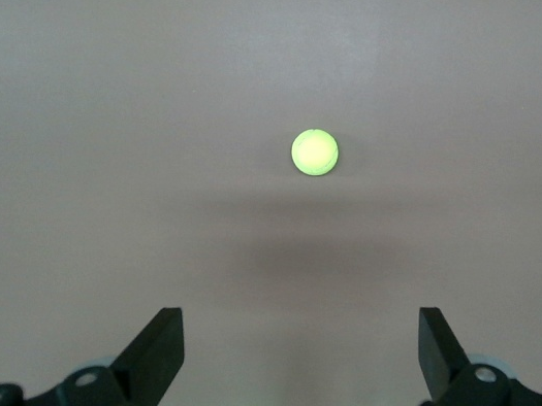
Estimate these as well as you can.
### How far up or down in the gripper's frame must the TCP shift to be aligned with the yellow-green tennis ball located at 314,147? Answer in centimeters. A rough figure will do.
up 5cm

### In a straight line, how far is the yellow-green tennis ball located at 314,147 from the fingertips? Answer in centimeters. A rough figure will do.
about 40cm

